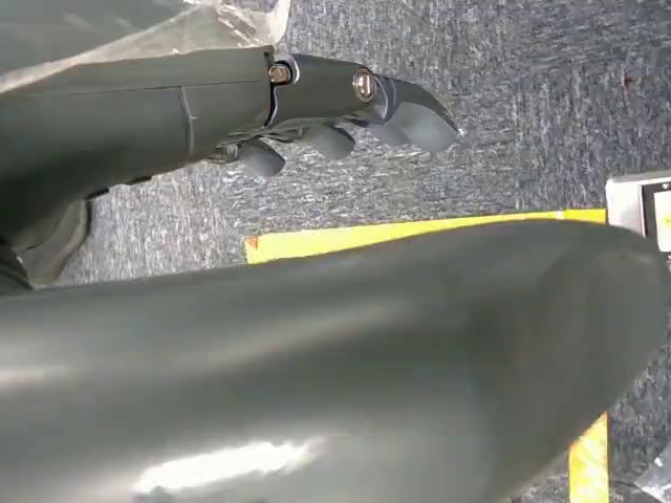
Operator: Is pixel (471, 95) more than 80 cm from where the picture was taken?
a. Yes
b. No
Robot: b
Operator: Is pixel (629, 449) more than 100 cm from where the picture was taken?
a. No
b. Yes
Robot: a
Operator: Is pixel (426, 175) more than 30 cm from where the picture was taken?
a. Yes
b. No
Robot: a
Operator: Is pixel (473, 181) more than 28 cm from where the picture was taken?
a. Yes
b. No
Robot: a
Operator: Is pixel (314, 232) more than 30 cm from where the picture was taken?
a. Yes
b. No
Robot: a
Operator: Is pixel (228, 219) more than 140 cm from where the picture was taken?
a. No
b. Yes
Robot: a
